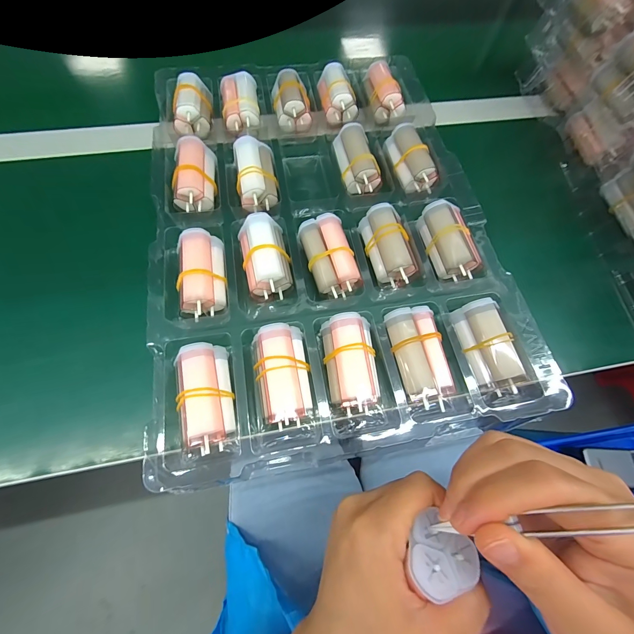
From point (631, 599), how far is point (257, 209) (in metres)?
0.312

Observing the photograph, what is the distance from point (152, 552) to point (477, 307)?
0.834 meters

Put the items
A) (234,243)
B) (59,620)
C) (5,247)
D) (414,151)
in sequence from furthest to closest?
(5,247) > (59,620) > (414,151) > (234,243)

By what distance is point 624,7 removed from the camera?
0.287 m

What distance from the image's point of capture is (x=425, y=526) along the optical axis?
15.1cm

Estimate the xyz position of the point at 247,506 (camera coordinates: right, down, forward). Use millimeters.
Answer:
(-76, 207, 330)

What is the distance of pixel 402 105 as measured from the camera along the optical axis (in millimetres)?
319

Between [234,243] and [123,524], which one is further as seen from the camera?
[123,524]

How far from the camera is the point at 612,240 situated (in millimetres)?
291

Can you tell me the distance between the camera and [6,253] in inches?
34.89

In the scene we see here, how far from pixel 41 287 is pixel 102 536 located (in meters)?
0.789

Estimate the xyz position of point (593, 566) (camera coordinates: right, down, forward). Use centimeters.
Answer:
(11.3, 10.2, 12.4)

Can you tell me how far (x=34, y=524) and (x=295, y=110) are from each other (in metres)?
0.938

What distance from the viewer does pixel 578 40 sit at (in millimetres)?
317

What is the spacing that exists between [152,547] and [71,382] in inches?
23.16

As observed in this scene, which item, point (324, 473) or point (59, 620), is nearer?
point (324, 473)

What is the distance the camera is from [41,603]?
62.1 cm

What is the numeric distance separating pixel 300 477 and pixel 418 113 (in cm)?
42.0

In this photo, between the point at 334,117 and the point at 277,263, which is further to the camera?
the point at 334,117

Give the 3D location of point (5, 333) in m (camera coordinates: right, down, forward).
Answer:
(-0.889, 0.048, 0.862)

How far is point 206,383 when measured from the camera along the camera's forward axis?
0.637 feet

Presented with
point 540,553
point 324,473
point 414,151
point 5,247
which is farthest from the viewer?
point 5,247

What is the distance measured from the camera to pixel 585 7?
0.300 metres
